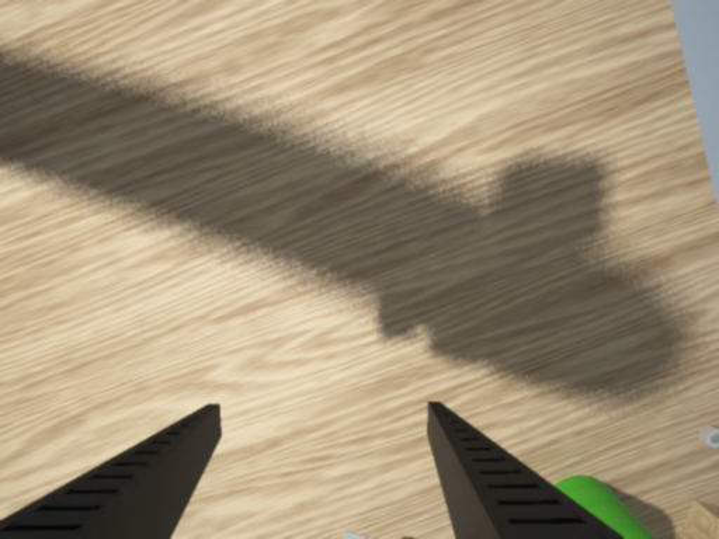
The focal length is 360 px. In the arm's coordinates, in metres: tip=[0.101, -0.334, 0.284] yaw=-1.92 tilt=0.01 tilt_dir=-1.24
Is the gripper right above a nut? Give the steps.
Nut: pixel (709, 435)
Spot straight below the gripper: (341, 292)
Offset right in the image ≈ 0.336 m
Offset up in the image ≈ -0.135 m
Image right, in the arm's axes = (cos(yaw), sin(yaw)) = (cos(-1.92), sin(-1.92)) = (-0.342, -0.940)
Image up, in the arm's axes = (-sin(yaw), cos(yaw)) = (0.940, -0.342)
Move = offset right × image right + offset up × image up = 0.336 × (-0.342, -0.940) + (-0.135) × (0.940, -0.342) = (-0.242, -0.270) m
Target = tip + move = (0.101, -0.334) + (-0.242, -0.270) = (-0.141, -0.604) m
Length of the move = √((-0.242)² + (-0.270)²) = 0.363 m
Lined up (within 0.02 m)? 0.363 ≥ 0.02, so no
